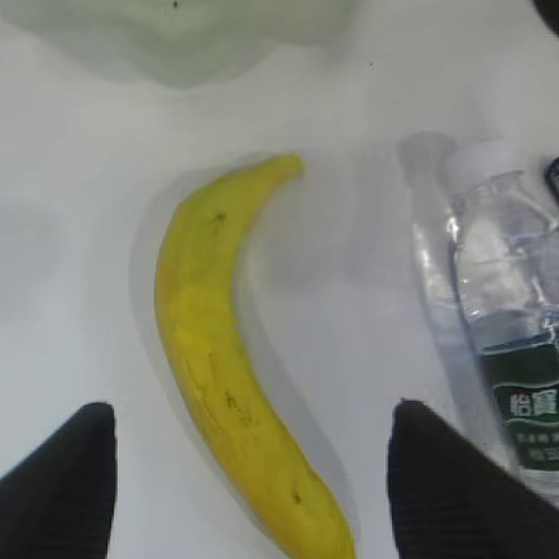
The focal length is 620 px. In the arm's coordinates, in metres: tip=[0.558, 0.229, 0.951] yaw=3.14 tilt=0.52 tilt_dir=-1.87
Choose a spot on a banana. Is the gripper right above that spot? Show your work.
Banana: pixel (230, 381)
Spot straight below the gripper: (193, 400)
Gap right in the image ≈ 0.015 m
Gap up in the image ≈ 0.008 m
Image right, in the arm's axes = (cos(yaw), sin(yaw)) = (cos(3.14), sin(3.14)) = (-1.000, 0.002)
Image up, in the arm's axes = (-sin(yaw), cos(yaw)) = (-0.002, -1.000)
Move = gap right · image right + gap up · image up = 0.015 · (-1.000, 0.002) + 0.008 · (-0.002, -1.000) = (-0.015, -0.008) m
Goal = tip + move = (0.558, 0.229) + (-0.015, -0.008) = (0.543, 0.221) m
Distance to move = √((-0.015)² + (-0.008)²) = 0.017 m
Lined up (within 0.02 m)? 0.017 < 0.02, so yes
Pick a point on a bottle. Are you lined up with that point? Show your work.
Bottle: pixel (545, 367)
Spot straight below the gripper: (193, 400)
Gap right in the image ≈ 0.148 m
Gap up in the image ≈ 0.015 m
Image right, in the arm's axes = (cos(yaw), sin(yaw)) = (cos(3.14), sin(3.14)) = (-1.000, 0.002)
Image up, in the arm's axes = (-sin(yaw), cos(yaw)) = (-0.002, -1.000)
Move = gap right · image right + gap up · image up = 0.148 · (-1.000, 0.002) + 0.015 · (-0.002, -1.000) = (-0.148, -0.015) m
Goal = tip + move = (0.558, 0.229) + (-0.148, -0.015) = (0.410, 0.214) m
Distance to move = √((-0.148)² + (-0.015)²) = 0.149 m
Lined up (within 0.02 m)? 0.149 ≥ 0.02, so no
